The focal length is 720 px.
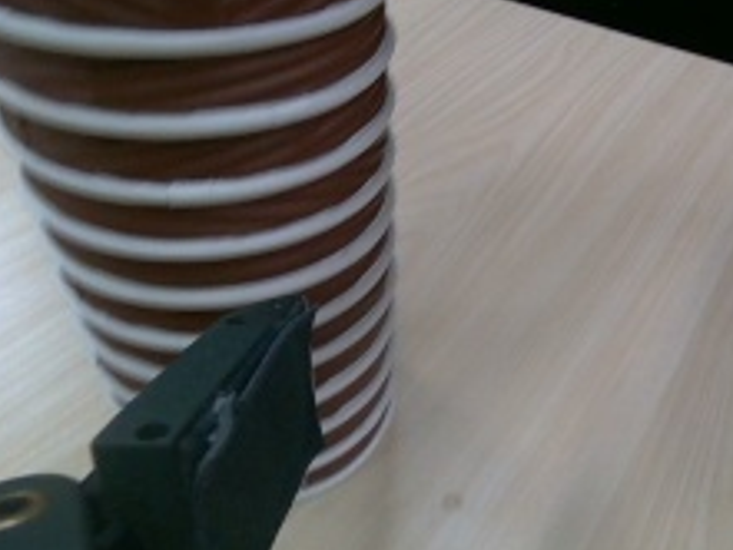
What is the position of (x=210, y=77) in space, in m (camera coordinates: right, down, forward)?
(-0.027, -0.035, 0.135)

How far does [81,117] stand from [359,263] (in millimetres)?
73

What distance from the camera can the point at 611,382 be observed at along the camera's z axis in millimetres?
256

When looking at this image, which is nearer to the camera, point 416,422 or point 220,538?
point 220,538

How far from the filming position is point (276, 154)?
14.9cm

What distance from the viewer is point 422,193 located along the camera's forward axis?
352 mm

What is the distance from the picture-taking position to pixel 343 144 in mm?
160

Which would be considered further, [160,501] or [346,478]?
[346,478]

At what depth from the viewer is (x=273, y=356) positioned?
0.087 meters

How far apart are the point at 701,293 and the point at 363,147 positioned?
196mm

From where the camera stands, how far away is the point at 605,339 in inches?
10.75

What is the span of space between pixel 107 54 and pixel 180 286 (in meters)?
0.051

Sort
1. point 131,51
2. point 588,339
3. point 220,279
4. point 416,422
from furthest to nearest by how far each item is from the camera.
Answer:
1. point 588,339
2. point 416,422
3. point 220,279
4. point 131,51

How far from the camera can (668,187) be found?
0.354 meters

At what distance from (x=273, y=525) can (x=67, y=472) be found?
17.4 centimetres

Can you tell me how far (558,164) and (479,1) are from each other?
23.1 cm

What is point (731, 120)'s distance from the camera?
0.411 m

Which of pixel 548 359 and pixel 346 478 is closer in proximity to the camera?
pixel 346 478

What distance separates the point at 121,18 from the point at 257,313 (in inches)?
2.48

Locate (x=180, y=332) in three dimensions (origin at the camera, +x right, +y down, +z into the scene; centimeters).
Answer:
(-4.2, 1.4, 17.6)

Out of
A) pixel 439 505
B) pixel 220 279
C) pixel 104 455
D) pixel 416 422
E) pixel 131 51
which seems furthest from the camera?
pixel 416 422

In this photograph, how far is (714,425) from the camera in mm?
239

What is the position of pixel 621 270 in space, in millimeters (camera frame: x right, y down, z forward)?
(112, -2, 304)
